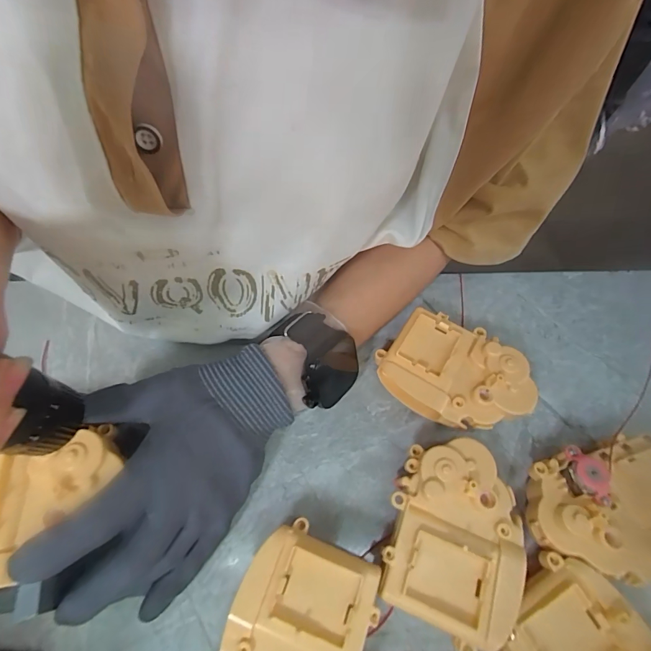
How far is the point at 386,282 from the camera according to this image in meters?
0.27

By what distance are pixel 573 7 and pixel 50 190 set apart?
0.23m

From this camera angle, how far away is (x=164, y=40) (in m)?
0.13

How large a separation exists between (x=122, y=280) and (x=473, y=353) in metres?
0.23

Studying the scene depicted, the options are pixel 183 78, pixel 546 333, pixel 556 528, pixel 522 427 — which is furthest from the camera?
pixel 546 333

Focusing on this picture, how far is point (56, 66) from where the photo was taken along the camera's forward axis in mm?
127

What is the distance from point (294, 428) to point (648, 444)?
0.23m

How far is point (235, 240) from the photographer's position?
0.638 feet

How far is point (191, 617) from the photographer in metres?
0.22

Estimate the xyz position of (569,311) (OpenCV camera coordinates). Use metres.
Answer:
(0.209, -0.012, 0.322)

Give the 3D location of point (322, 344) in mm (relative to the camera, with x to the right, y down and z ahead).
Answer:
(-2, 12, 232)

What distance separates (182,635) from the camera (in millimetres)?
212

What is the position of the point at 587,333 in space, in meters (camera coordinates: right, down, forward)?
(0.215, 0.007, 0.308)

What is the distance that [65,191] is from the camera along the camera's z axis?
16.2 cm

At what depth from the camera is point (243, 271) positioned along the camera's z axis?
0.22 meters

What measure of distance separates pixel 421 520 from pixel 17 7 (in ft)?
0.91

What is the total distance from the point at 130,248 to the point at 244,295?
0.239 ft

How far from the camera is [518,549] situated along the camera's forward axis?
0.21 m

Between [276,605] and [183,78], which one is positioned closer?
[183,78]

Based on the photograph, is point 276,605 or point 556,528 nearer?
point 276,605

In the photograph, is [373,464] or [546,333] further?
[546,333]

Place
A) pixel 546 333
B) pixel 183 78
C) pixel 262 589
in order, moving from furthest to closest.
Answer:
pixel 546 333 → pixel 262 589 → pixel 183 78

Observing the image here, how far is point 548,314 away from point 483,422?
13.6cm
